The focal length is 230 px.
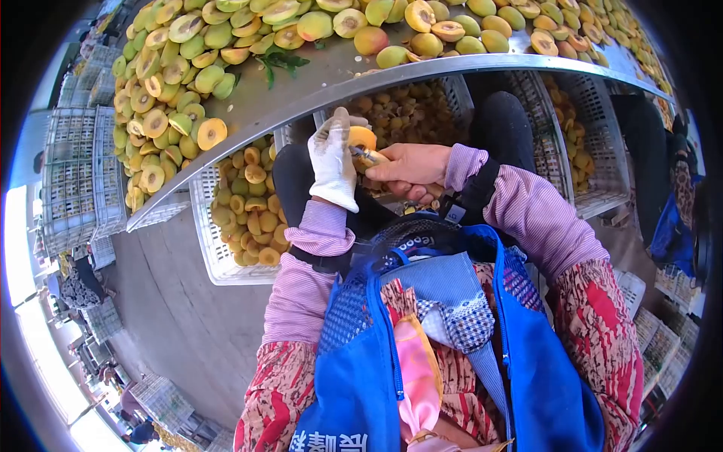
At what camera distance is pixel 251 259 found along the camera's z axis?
701 mm

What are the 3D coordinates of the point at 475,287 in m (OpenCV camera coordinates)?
(0.100, 0.046, 0.177)

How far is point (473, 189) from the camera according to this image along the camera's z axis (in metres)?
0.24

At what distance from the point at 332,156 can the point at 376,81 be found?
0.448ft

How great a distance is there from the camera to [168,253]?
102.7 centimetres

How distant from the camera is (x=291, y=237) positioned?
294 mm

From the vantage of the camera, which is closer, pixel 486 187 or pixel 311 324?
pixel 486 187

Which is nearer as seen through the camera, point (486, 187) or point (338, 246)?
point (486, 187)

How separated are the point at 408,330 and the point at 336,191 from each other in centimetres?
18.6

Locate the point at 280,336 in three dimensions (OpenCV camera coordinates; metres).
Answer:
(-0.095, 0.123, 0.248)

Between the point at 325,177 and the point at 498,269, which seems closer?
the point at 498,269

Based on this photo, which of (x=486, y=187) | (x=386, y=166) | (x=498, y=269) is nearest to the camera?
(x=498, y=269)

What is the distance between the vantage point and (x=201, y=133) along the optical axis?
0.34 m

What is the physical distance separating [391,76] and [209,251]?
0.70m

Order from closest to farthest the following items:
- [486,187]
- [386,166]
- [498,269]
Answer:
[498,269] → [486,187] → [386,166]

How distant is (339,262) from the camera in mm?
310

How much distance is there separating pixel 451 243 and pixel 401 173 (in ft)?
0.41

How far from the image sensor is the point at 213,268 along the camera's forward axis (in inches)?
25.15

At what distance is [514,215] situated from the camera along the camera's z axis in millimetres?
222

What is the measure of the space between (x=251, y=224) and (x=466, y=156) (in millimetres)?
615

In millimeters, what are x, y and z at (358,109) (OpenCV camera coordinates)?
(-2, -302, 503)

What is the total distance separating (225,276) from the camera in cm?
66.7

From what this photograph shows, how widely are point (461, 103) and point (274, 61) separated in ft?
1.37
